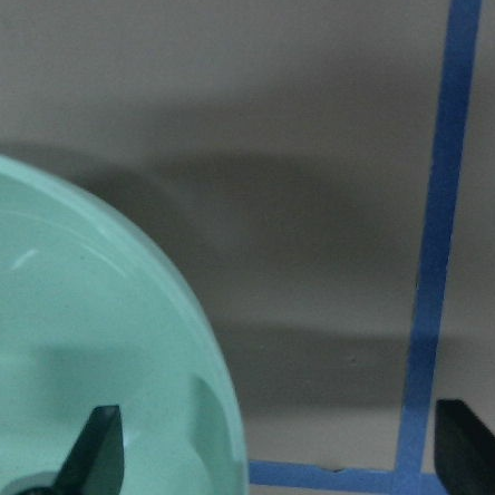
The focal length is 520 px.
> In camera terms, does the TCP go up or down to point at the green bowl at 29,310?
Up.
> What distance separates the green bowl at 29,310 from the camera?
17.1 centimeters.
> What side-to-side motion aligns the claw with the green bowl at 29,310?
8.0 centimeters left.
